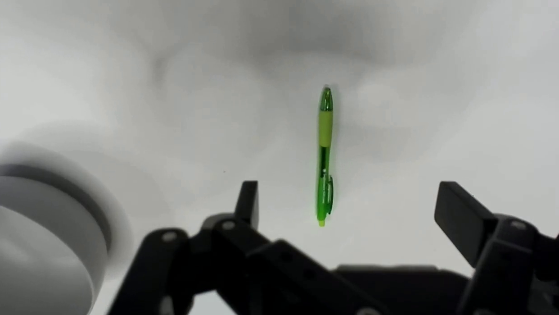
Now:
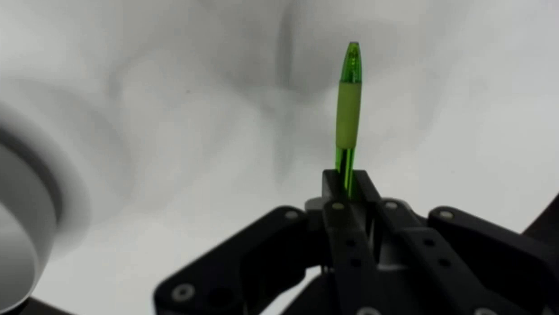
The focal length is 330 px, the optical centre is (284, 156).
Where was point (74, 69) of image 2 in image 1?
[137, 150]
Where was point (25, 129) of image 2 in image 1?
[92, 186]
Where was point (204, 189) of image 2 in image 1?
hidden
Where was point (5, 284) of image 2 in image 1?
[61, 303]
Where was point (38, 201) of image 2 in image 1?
[99, 245]
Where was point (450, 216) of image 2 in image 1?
on the gripper
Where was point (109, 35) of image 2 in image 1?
[167, 130]
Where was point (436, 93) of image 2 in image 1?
[417, 189]
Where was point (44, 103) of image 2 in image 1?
[110, 170]
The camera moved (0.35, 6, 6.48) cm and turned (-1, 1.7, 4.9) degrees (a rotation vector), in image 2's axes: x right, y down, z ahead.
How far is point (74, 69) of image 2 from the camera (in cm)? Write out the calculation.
Match in image 1: (137, 150)
Lens distortion: small
Without the rotation = (137, 150) rotated by (1, -1.7, -4.9) degrees = (125, 157)
Disparity in y = 157 − 69 = 88 px
Pixels from centre = 157 − 156 = 1 px
Depth = (focal length × move down − pixels from centre × move ahead) ÷ disparity = (330 × 6 − 1 × 6.48) ÷ 88 = (1980 − 6.48) ÷ 88 = 1973.52 ÷ 88 = 22.4 cm
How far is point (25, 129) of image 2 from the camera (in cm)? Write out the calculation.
Match in image 1: (92, 186)
Lens distortion: small
Without the rotation = (92, 186) rotated by (1, -1.7, -4.9) degrees = (82, 198)
Disparity in y = 198 − 129 = 69 px
Pixels from centre = 198 − 156 = 42 px
Depth = (focal length × move down − pixels from centre × move ahead) ÷ disparity = (330 × 6 − 42 × 6.48) ÷ 69 = (1980 − 272.16) ÷ 69 = 1707.84 ÷ 69 = 24.8 cm
